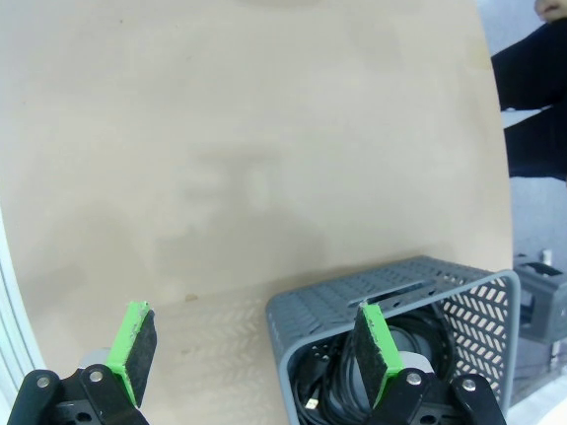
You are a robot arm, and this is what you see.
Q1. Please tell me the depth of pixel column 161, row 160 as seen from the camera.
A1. Around 32.0 centimetres.

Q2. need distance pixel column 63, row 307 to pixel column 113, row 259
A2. Around 8.1 centimetres.

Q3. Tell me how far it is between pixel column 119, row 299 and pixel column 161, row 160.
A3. Around 14.3 centimetres.

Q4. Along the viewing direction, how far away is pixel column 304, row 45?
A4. Around 33.5 centimetres.

